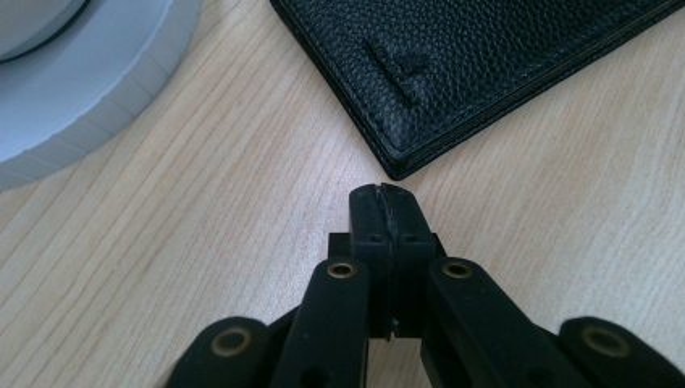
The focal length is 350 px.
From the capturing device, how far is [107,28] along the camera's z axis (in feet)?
0.409

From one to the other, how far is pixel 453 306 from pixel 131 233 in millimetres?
107

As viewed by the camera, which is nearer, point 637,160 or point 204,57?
point 637,160

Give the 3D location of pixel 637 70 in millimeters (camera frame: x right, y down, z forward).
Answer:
(102, -43, 121)

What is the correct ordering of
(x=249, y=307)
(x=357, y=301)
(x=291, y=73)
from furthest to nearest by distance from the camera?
(x=291, y=73) → (x=249, y=307) → (x=357, y=301)

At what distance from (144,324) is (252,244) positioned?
0.137 feet

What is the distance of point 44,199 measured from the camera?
12.4cm

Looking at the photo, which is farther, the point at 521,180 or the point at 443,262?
the point at 521,180

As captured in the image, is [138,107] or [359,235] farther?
[138,107]

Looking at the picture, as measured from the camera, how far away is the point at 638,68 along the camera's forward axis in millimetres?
121

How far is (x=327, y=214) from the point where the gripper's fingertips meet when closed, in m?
0.015

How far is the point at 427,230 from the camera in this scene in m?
0.082

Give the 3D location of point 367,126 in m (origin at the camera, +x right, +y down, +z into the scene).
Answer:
(0.008, -0.021, 0.110)

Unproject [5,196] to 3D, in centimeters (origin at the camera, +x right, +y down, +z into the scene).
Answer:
(-12.1, 0.1, 12.5)

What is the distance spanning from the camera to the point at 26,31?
115mm

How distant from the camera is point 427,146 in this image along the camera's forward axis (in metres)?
0.107

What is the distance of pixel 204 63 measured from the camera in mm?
134

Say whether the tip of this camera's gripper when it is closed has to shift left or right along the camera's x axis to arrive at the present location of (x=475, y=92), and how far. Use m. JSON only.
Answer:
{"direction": "right", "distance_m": 0.032}

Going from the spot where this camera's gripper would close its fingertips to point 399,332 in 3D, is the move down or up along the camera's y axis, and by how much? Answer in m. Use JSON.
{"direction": "down", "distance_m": 0.025}

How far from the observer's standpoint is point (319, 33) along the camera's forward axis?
116mm

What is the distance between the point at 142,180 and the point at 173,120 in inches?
0.95

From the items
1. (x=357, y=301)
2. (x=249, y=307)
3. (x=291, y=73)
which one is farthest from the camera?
(x=291, y=73)

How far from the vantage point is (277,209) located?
0.384 ft

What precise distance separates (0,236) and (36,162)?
0.096ft

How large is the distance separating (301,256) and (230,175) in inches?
1.49

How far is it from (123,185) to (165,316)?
0.049 meters

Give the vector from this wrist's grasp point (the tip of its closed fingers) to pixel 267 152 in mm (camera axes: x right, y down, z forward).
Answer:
(-36, -22, 9)
